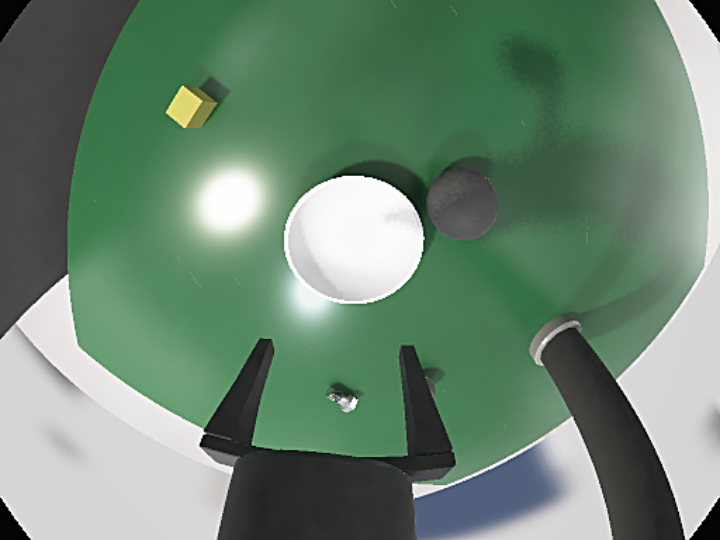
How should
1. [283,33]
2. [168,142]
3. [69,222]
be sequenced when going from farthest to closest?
[69,222] → [168,142] → [283,33]

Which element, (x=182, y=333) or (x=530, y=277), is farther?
(x=182, y=333)

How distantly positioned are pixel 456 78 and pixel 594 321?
0.42 meters

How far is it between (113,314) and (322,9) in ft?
1.50

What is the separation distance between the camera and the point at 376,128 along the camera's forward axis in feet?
0.61

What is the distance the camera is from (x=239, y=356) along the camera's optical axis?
305mm

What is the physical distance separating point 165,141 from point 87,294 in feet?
0.98

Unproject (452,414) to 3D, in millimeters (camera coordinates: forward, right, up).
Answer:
(399, 162, -253)

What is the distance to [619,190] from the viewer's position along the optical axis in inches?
8.10

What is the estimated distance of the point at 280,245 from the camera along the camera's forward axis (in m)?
0.23

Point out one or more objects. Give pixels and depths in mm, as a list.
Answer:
- bolt (345,400): 328 mm
- bowl (353,239): 229 mm
- ball (461,204): 165 mm
- cube (190,107): 144 mm

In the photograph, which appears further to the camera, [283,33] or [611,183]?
[611,183]

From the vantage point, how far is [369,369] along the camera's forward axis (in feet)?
1.05

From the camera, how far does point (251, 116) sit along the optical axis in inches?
6.89

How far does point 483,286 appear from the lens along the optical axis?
264 millimetres

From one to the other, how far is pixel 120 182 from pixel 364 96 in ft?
0.85

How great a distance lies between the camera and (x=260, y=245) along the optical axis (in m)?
0.23

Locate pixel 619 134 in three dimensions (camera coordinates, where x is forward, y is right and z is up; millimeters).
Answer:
(171, 302, 158)
